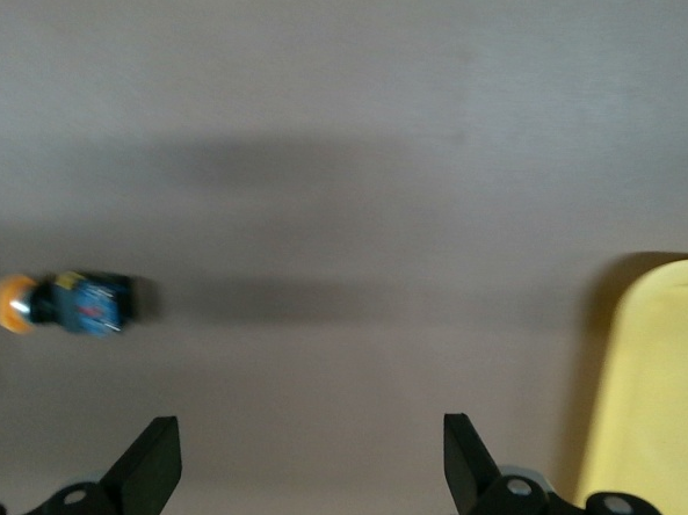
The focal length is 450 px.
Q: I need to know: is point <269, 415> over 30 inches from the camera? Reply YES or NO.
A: NO
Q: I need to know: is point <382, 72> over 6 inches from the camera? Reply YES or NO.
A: YES
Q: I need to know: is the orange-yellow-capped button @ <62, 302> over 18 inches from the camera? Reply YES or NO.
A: NO
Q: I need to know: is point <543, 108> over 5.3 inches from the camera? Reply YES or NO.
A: YES
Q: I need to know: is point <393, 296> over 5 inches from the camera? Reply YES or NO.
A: YES
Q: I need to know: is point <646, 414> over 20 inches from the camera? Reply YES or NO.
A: NO
